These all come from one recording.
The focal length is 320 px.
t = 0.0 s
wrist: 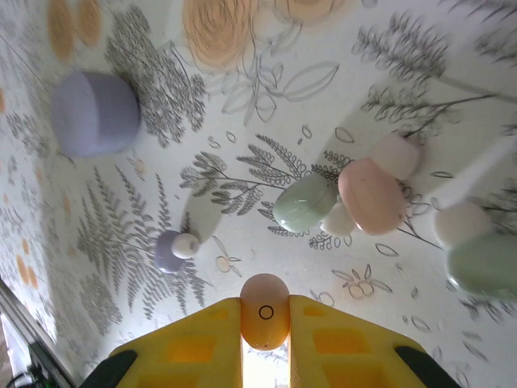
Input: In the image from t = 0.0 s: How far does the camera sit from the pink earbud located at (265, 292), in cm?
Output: 8.8 cm.
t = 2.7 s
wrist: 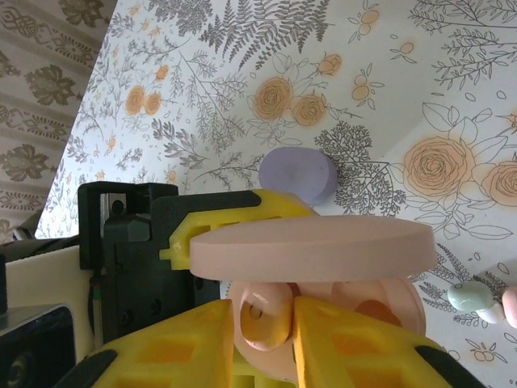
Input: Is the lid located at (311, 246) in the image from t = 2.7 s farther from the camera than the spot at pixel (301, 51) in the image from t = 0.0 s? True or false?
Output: False.
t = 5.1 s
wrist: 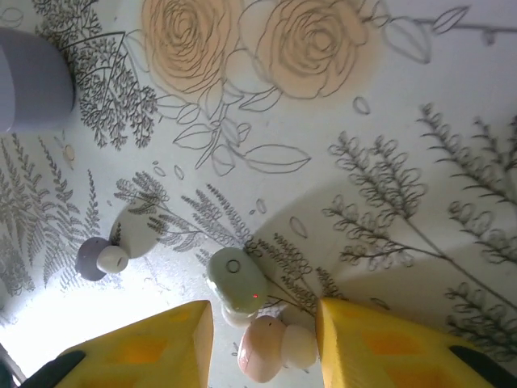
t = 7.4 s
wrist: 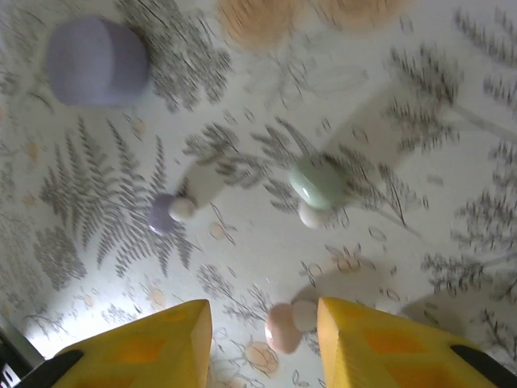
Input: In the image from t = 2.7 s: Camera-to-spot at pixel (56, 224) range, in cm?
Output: 48.0 cm.
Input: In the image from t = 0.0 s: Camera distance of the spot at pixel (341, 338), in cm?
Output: 7.1 cm.
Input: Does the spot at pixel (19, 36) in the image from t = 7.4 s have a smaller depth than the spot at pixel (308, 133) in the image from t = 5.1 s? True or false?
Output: False.
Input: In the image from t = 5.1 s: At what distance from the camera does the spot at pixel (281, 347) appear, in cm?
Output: 9.6 cm.
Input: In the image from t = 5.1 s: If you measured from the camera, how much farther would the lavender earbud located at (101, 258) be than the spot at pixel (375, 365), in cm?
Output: 7.6 cm.
